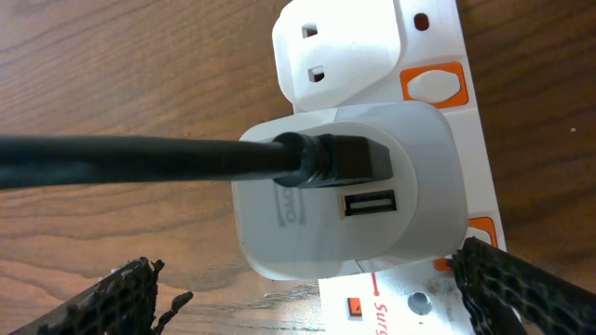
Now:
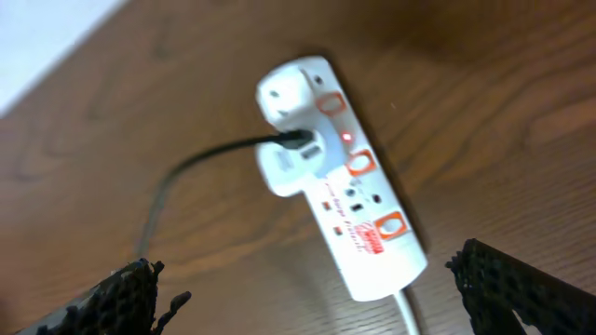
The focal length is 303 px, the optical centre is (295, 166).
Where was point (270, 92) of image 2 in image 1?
[305, 27]
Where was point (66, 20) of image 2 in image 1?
out of view
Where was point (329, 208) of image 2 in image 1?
[357, 316]
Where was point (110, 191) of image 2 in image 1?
[19, 130]
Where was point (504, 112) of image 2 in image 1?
out of view
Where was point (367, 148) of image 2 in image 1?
[491, 212]
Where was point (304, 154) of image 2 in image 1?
[350, 205]
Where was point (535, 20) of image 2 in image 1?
out of view
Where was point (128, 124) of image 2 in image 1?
[62, 32]
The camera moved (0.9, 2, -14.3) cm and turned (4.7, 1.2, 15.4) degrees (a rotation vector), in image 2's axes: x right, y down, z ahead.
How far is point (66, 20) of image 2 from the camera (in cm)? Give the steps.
Match in image 1: out of view, so can't triangulate
Depth ≈ 37.2 cm
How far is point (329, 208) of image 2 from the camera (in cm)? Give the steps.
Match in image 1: (357, 316)
Lens distortion: small
Corrected for the turn = (357, 316) rotated by (-4.7, -1.2, -15.4) degrees = (395, 325)
Parallax in y = 325 − 208 = 117 px
Pixels from centre = 325 − 166 = 159 px
Depth = (focal length × move down − pixels from centre × move ahead) / parallax = (303 × 2 − 159 × (-14.3)) / 117 = (606 − (-2273.7)) / 117 = 2879.7 / 117 = 24.6 cm
